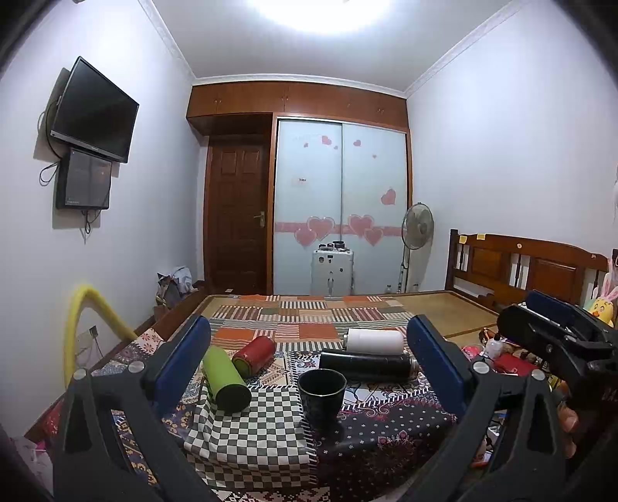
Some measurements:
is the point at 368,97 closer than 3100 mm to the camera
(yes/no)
yes
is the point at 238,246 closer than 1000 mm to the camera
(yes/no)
no
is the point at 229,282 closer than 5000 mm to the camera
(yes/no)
yes
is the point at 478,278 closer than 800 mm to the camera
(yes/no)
no
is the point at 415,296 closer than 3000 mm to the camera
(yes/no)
yes
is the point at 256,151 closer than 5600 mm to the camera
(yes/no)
yes
